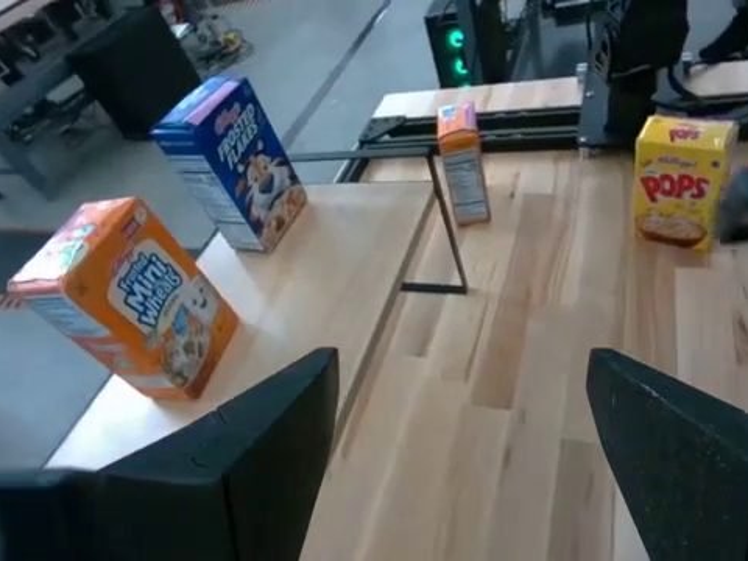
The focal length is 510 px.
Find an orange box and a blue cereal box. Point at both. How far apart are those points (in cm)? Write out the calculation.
Orange box: at (114, 282), depth: about 28.3 cm
Blue cereal box: at (214, 134), depth: about 35.8 cm
Difference in the image plane: about 10.9 cm
Depth difference = 35.8 - 28.3 = 7.5 cm
Distance = sqrt(difference in the image plane^2 + depth difference^2) = sqrt(10.9^2 + 7.5^2) = 13.2 cm
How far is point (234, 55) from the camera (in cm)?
381.5
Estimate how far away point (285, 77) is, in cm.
329.8
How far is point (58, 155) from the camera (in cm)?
329.8
